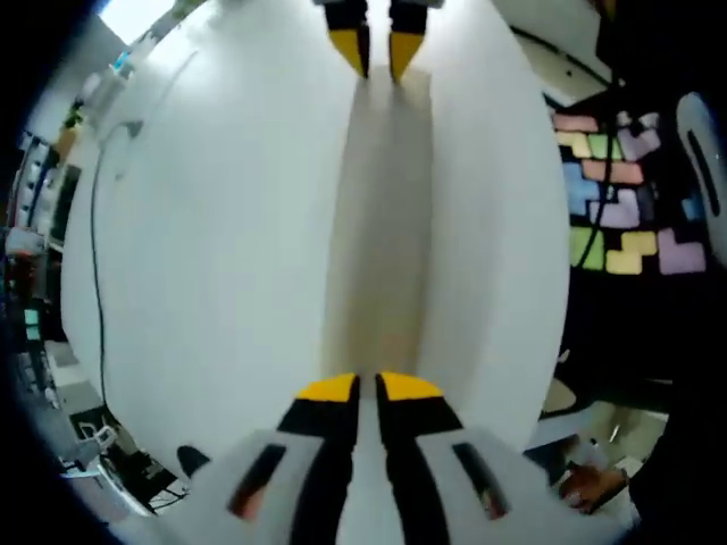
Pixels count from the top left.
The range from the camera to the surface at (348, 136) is 138 millimetres.
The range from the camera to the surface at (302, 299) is 151 millimetres.
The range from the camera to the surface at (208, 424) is 149 millimetres.
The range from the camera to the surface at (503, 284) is 142 millimetres.
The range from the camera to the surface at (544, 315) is 138 millimetres.
